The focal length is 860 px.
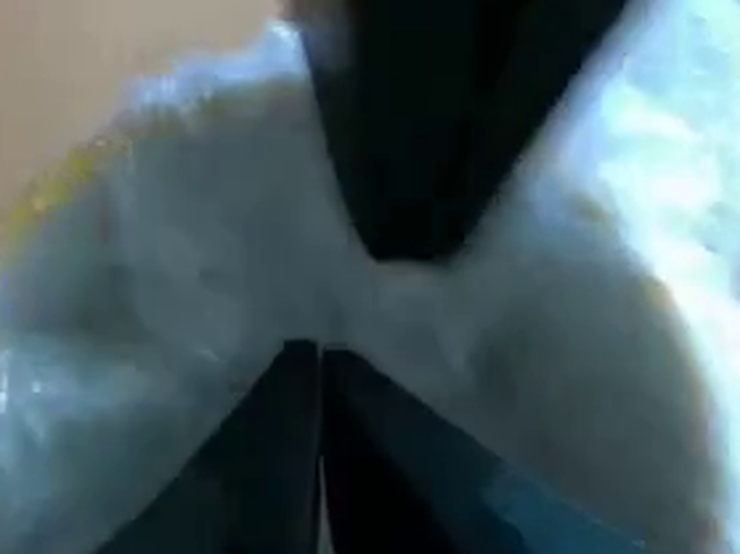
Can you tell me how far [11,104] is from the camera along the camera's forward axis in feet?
0.532

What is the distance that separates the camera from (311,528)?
65 mm

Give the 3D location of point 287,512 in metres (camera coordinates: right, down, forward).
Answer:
(-0.006, 0.018, 0.065)

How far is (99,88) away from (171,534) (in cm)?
12.6

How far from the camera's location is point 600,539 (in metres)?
0.065

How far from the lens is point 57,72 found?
0.539ft

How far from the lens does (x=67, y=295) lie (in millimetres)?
103

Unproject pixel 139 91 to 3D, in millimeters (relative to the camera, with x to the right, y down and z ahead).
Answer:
(-47, -37, 167)

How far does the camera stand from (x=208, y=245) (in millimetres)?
102

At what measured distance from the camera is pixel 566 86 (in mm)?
64

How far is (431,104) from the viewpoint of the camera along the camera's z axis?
64mm

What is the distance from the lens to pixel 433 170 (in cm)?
6.9

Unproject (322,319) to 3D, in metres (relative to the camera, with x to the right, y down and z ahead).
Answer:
(-0.006, 0.005, 0.105)
